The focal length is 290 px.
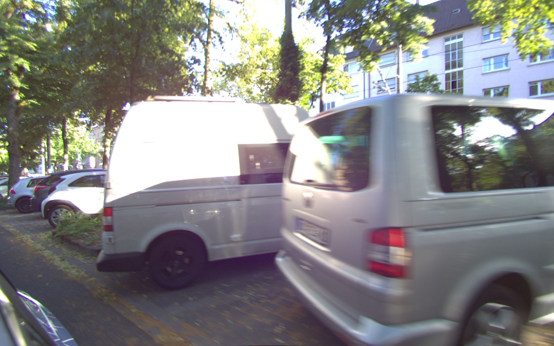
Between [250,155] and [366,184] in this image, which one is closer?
[366,184]

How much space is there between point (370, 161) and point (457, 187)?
1.66 feet

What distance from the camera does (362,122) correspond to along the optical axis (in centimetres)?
185

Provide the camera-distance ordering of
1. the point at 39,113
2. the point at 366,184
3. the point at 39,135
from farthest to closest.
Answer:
the point at 39,135 → the point at 39,113 → the point at 366,184

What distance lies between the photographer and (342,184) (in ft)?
6.40

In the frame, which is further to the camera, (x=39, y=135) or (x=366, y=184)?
(x=39, y=135)

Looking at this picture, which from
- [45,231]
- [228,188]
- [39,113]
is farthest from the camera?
[39,113]

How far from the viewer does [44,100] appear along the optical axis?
16.7 m

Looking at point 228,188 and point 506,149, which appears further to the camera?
point 228,188

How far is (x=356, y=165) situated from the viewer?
1.88m

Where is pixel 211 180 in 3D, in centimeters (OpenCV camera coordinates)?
(-81, 10, 376)

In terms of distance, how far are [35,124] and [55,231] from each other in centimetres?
2537

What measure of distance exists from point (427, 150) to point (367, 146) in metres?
0.34

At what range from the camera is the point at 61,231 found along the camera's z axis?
22.1ft

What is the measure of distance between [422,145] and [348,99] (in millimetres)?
734

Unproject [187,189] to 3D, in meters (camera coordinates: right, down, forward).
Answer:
(-1.07, 0.21, 3.64)

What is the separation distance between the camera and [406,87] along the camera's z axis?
1766 mm

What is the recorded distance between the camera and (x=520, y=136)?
1.92 metres

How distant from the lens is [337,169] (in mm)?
2090

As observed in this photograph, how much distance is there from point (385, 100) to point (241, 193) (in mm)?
2388

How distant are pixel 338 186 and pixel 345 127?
1.35ft

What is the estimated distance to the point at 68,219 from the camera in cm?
803

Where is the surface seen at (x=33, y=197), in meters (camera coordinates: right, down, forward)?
(-8.19, 0.86, 9.84)
